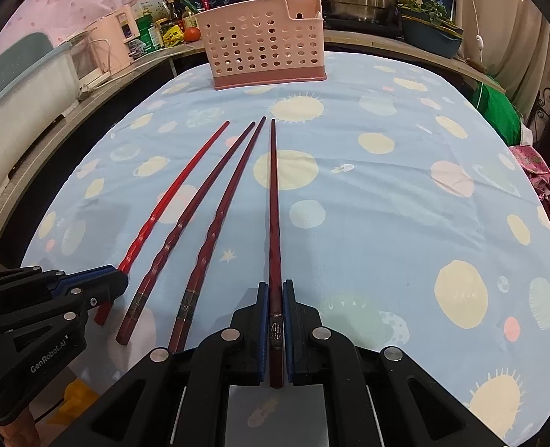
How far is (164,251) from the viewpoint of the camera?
0.495 feet

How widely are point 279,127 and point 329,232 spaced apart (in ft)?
0.444

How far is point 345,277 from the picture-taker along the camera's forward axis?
126mm

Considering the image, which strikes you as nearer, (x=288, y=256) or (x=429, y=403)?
(x=429, y=403)

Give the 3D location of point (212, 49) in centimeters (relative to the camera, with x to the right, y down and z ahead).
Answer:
(-9.8, -27.5, 27.7)

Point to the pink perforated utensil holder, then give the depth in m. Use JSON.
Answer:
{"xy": [265, 47], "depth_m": 0.266}

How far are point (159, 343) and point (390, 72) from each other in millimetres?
520

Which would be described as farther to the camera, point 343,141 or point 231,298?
point 343,141

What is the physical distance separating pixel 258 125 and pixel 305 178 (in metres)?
0.098

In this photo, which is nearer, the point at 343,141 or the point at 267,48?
the point at 343,141

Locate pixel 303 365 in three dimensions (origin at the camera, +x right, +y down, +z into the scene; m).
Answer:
(0.009, 0.044, 0.062)

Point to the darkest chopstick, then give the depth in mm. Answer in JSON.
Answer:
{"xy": [274, 214], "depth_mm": 158}

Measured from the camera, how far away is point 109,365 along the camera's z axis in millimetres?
103

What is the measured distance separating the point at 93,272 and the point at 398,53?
782mm

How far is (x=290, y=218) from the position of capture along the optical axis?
0.512 ft

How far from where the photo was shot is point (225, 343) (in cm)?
6.6

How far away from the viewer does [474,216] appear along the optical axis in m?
0.134

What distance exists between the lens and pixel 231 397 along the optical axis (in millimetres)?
93

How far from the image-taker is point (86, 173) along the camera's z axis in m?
0.250
